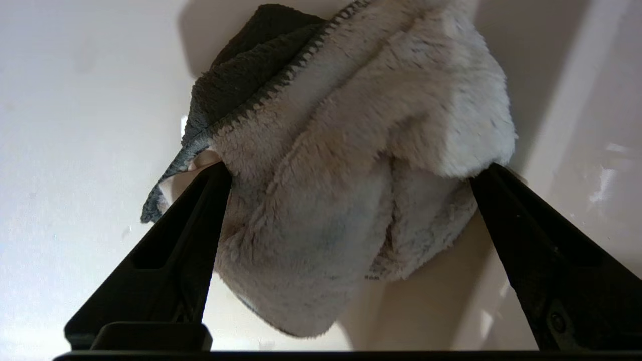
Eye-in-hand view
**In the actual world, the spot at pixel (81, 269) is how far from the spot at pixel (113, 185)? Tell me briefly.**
Somewhere around 4.8 cm.

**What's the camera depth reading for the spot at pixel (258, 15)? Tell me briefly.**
Looks like 13.2 cm.

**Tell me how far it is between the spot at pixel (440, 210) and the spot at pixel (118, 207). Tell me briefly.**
approx 14.8 cm

